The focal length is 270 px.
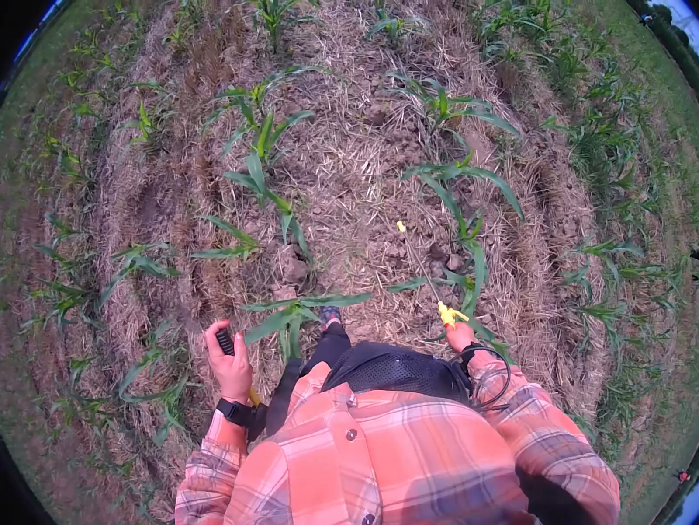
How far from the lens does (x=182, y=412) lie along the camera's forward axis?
1093mm

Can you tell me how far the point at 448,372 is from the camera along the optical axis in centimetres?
35.2

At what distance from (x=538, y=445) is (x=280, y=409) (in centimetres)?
37.9

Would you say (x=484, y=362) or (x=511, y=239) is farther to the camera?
(x=511, y=239)

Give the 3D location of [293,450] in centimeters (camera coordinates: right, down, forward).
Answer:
(-5.5, 17.2, 20.0)

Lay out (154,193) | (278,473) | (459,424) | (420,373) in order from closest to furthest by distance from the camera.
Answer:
(278,473) < (459,424) < (420,373) < (154,193)

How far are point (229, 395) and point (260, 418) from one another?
68mm

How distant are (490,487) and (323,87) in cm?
161.4

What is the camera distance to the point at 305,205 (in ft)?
4.036

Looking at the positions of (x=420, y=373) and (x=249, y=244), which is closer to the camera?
(x=420, y=373)

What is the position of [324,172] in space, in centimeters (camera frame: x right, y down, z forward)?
(-12.4, -43.2, 124.4)

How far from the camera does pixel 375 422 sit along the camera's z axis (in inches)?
8.60

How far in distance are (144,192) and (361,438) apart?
1577 mm

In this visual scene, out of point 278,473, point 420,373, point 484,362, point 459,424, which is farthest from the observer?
point 484,362

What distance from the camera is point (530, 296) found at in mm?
1262

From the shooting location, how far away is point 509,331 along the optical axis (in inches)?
48.32

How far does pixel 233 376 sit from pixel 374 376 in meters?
0.212

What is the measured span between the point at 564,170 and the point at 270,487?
2.207 meters

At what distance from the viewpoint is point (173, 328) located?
1.190 m

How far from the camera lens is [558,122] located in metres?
1.444

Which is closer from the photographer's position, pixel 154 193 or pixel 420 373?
pixel 420 373

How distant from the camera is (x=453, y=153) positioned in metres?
1.273

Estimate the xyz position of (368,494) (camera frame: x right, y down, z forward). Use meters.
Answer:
(0.009, 0.164, 0.137)
